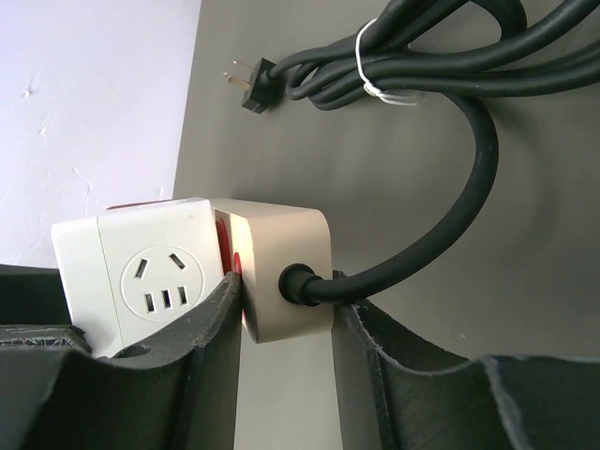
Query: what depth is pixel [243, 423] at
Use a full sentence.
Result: Pixel [243, 423] has a depth from the camera of 30.8cm.
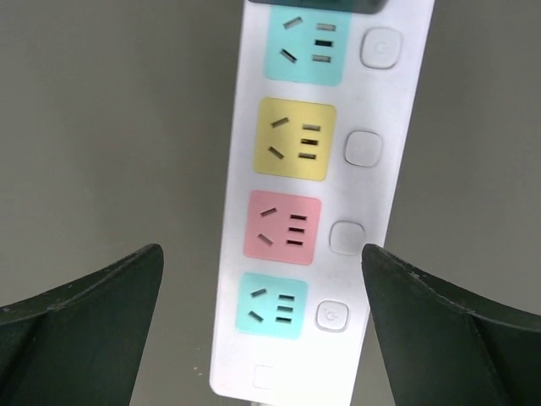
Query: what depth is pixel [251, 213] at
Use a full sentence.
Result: Pixel [251, 213] has a depth from the camera of 15.2cm.
